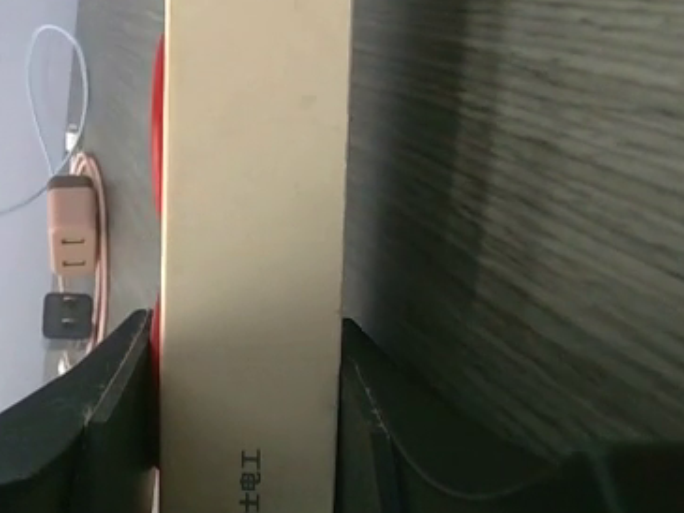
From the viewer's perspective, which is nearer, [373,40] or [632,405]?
[632,405]

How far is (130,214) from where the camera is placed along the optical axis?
350 mm

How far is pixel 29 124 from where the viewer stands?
2.000 ft

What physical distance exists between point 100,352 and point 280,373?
2.8cm

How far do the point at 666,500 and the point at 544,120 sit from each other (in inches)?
3.22

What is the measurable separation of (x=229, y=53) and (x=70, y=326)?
345 mm

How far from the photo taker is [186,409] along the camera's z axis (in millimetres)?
112

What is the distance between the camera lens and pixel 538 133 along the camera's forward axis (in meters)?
0.111

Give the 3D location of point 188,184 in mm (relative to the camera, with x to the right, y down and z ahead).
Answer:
(-23, -11, 107)

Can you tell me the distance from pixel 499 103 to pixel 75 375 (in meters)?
0.076

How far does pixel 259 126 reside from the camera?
0.107 m

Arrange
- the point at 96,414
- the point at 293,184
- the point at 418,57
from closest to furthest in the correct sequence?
the point at 96,414 < the point at 293,184 < the point at 418,57

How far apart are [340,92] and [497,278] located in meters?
0.038

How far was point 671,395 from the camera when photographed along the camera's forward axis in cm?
9.1

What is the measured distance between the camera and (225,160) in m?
0.107

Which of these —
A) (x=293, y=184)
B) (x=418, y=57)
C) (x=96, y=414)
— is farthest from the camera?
(x=418, y=57)

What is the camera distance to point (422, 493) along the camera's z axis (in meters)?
0.066

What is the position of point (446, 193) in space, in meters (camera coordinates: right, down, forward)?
(0.018, -0.011, 0.130)

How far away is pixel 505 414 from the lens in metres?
0.116

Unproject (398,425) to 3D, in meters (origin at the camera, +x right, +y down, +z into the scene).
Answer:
(0.006, 0.020, 0.089)

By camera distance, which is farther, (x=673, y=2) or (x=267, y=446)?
(x=267, y=446)

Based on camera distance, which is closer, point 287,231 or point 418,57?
point 287,231
